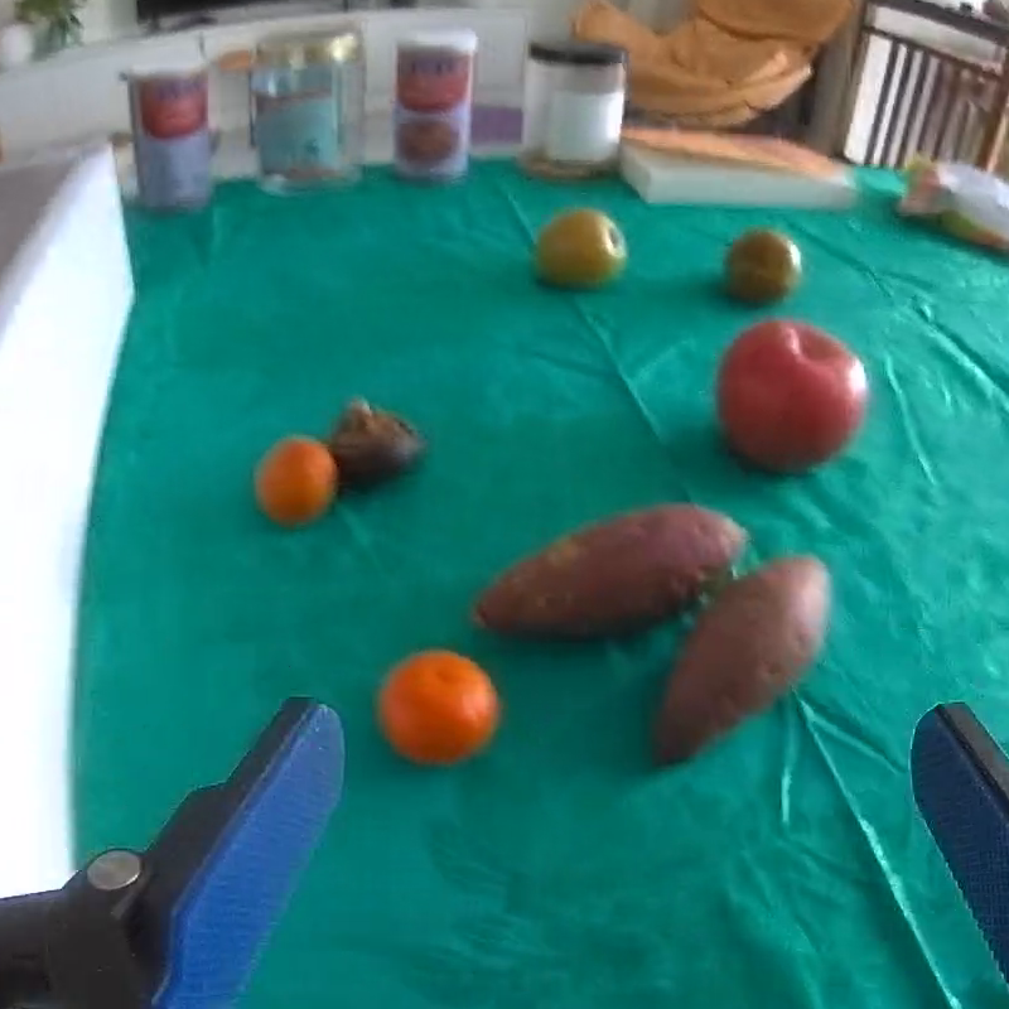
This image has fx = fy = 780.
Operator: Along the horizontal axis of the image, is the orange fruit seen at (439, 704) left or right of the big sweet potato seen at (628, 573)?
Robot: Left.
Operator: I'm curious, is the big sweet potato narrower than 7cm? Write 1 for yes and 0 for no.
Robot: 1
